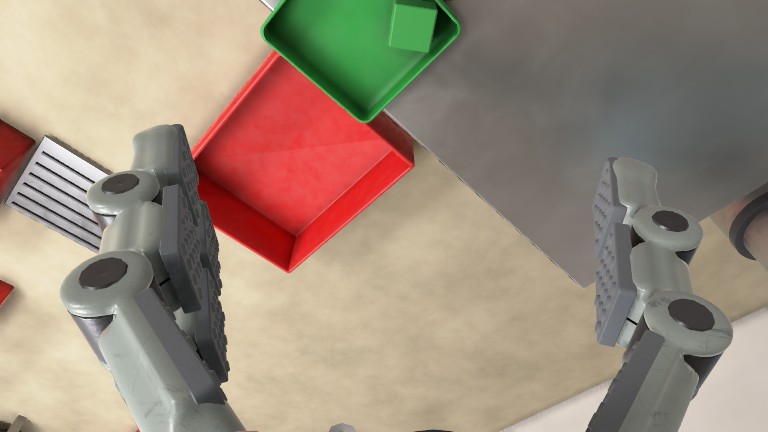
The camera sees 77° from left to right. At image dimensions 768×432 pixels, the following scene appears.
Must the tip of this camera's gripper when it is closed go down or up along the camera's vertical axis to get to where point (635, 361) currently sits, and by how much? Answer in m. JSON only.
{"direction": "down", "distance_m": 0.035}

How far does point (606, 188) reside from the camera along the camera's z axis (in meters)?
0.130

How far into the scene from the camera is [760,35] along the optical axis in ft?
1.455

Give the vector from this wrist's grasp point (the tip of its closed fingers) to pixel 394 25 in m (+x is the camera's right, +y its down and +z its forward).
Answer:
(0.004, -0.154, 0.265)

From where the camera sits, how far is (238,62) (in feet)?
4.533

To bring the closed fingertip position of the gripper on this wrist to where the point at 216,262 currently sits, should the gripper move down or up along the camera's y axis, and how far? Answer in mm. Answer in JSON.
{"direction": "down", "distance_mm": 23}

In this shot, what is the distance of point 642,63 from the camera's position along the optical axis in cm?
46.0

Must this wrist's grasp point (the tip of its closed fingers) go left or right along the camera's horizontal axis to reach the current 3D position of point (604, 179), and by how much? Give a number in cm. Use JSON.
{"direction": "right", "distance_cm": 5.9}

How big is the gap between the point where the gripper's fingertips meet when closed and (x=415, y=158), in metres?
1.442

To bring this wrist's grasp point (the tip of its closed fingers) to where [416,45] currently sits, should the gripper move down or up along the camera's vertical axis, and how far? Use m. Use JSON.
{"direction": "up", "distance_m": 0.140}

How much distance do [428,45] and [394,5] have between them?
1.75 inches

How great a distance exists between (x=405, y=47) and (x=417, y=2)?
0.038 metres

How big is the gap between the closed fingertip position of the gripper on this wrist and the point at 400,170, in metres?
1.264

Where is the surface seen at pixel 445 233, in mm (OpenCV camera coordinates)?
(226, 64, 1765)

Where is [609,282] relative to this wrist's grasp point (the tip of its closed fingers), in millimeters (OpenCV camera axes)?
(45, 24, -40)

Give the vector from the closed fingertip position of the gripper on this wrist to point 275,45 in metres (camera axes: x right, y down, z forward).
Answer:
(-0.102, -0.143, 0.283)

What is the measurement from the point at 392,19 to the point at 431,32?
0.035m

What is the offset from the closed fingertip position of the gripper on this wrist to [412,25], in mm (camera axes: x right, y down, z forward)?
(20, -154, 265)

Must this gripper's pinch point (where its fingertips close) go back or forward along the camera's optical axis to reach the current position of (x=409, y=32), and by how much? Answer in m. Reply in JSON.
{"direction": "forward", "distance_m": 0.268}

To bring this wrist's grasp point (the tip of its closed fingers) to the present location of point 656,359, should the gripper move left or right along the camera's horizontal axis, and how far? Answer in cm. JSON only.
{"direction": "right", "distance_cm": 4.3}
